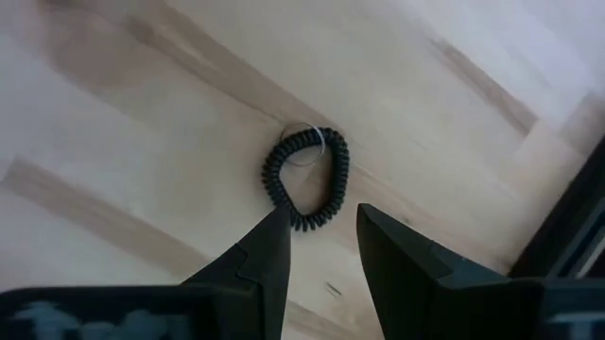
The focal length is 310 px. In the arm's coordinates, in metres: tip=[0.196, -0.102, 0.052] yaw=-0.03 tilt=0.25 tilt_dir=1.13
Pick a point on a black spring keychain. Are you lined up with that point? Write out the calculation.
Black spring keychain: at (322, 137)
Where the gripper would land: (307, 185)
Offset right in the image ≈ 0.008 m
Offset up in the image ≈ 0.027 m
Image right, in the arm's axes = (cos(yaw), sin(yaw)) = (cos(-0.03), sin(-0.03)) = (1.000, -0.030)
Image up, in the arm's axes = (-sin(yaw), cos(yaw)) = (0.030, 1.000)
Move = offset right × image right + offset up × image up = 0.008 × (1.000, -0.030) + 0.027 × (0.030, 1.000) = (0.009, 0.027) m
Target = tip + move = (0.196, -0.102) + (0.009, 0.027) = (0.205, -0.075) m
Length of the move = √(0.009² + 0.027²) = 0.028 m
Lined up (within 0.02 m)? 0.028 ≥ 0.02, so no
